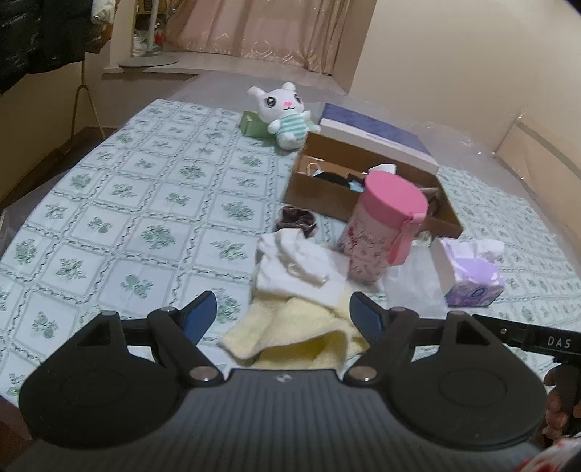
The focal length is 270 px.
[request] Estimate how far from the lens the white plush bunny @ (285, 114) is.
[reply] 0.595 m
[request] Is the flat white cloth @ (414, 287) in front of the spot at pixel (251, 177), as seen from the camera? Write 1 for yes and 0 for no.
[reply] 1
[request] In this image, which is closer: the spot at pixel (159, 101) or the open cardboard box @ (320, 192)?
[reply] the open cardboard box @ (320, 192)
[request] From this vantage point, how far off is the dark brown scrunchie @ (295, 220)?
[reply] 0.404 m
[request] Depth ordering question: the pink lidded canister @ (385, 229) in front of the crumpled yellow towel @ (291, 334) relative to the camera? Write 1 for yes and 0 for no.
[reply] 0
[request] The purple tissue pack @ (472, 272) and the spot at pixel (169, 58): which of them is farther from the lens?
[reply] the spot at pixel (169, 58)
